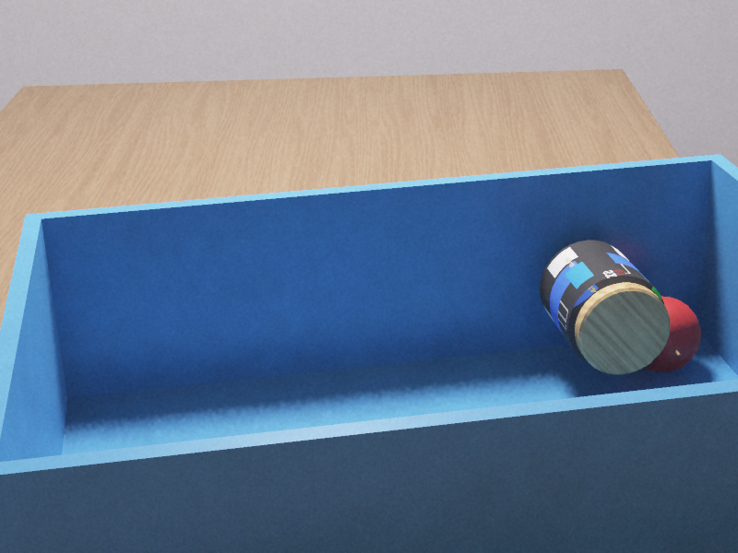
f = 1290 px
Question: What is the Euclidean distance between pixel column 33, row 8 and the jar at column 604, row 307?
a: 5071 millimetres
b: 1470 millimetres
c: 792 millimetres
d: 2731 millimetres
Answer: d

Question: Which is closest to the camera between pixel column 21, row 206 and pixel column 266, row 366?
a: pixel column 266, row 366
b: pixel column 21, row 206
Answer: a

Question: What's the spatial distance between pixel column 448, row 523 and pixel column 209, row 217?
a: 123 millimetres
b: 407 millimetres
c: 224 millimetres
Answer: b

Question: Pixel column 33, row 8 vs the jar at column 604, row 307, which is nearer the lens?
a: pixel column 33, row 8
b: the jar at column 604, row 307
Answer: b

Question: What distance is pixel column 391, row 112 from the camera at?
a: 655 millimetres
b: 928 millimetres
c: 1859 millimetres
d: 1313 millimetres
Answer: c

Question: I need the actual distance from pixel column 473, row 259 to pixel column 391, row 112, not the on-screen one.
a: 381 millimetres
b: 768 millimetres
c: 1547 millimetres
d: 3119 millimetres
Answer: b

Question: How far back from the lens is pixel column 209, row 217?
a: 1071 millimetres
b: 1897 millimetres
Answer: a

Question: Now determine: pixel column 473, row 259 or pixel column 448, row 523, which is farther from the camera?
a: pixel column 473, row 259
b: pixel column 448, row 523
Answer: a

